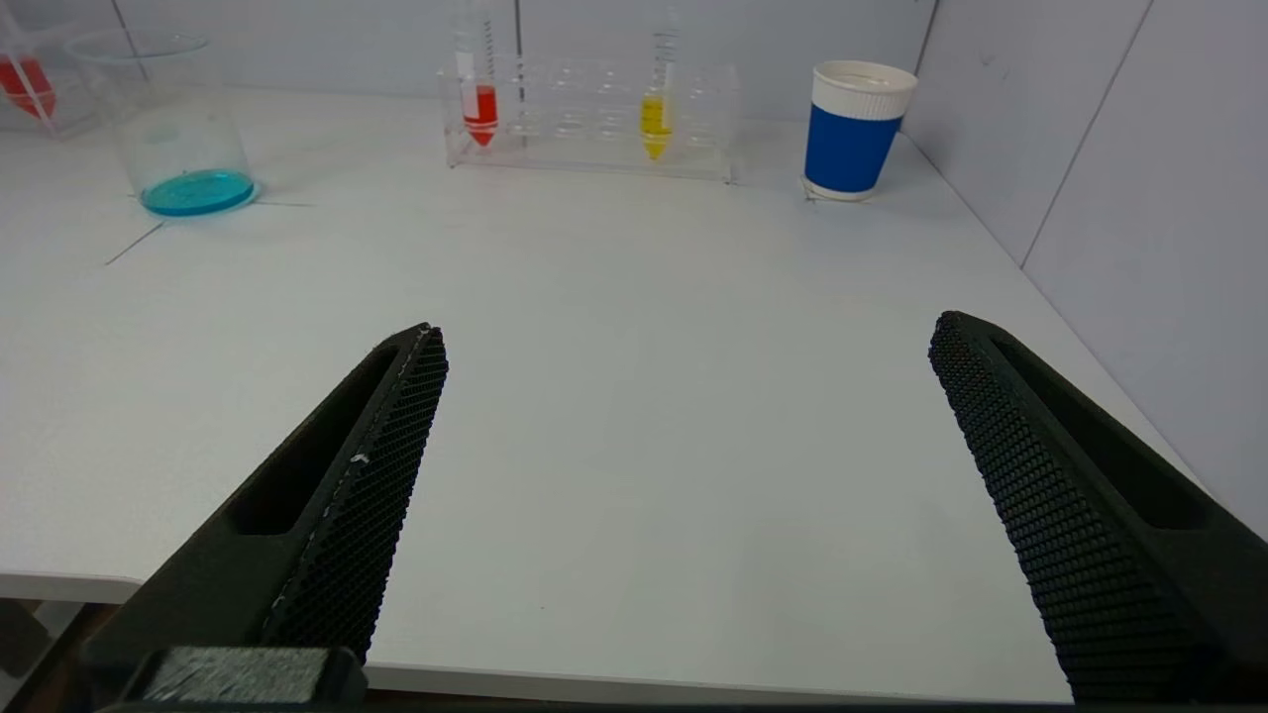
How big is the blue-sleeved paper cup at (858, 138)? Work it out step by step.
Actual span ≈ 11.0 cm
Endpoints: (852, 199), (867, 62)
Span in the image = √((867 − 852)² + (199 − 62)²) = 138 px
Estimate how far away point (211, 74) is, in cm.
41.1
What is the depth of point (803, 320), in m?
0.377
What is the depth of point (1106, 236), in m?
0.362
